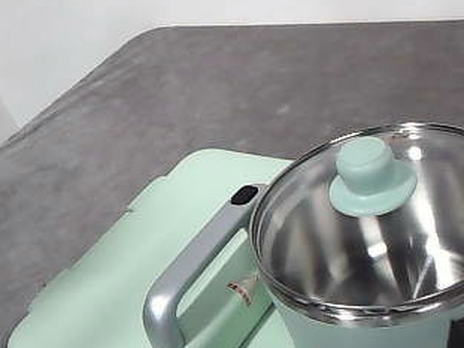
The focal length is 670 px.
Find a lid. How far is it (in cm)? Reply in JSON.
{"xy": [378, 230], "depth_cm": 40.3}
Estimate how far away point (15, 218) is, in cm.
81.9
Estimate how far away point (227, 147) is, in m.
0.78
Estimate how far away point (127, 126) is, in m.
0.91
